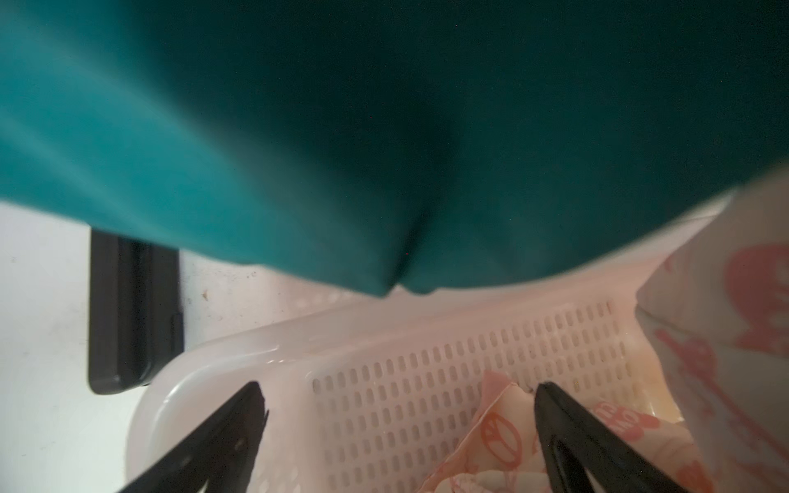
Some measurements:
The white basket at (x=368, y=374), relative to the gripper: left side or right side?
Left.
Would the hand remain short of the white basket at (x=368, y=374) following a 0.04 m forward move along its axis? Answer yes or no.
Yes.
